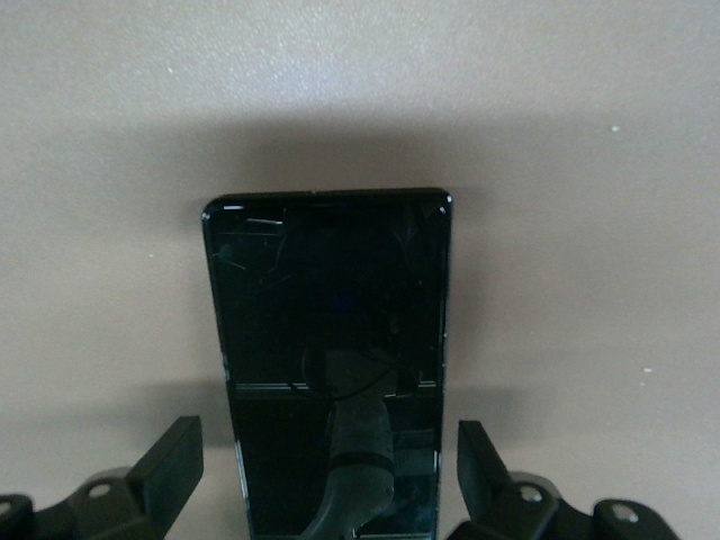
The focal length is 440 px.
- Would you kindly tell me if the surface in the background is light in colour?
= Yes, it is.
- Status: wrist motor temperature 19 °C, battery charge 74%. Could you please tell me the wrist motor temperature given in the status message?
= 19 °C
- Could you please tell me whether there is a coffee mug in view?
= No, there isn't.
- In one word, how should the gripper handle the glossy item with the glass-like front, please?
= Gently
